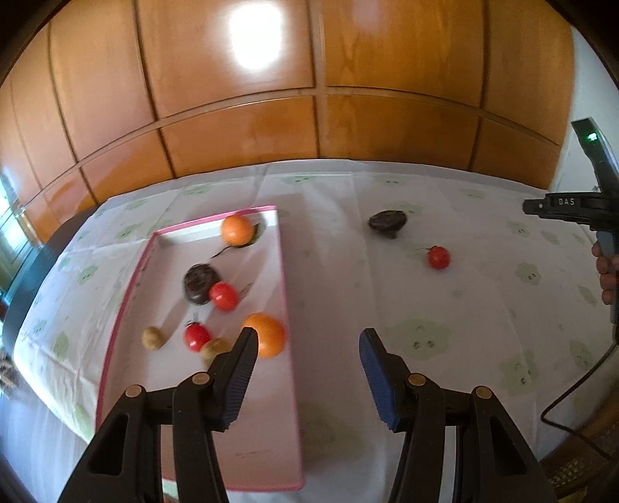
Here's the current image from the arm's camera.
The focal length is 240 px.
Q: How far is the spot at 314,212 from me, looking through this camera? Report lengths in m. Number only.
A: 0.335
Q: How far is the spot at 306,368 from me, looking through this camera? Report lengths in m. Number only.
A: 0.185
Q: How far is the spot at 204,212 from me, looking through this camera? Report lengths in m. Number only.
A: 0.359
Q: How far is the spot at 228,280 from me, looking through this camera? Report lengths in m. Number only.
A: 0.253
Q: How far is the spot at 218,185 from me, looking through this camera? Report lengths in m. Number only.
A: 0.422
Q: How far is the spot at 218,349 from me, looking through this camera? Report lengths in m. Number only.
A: 0.173
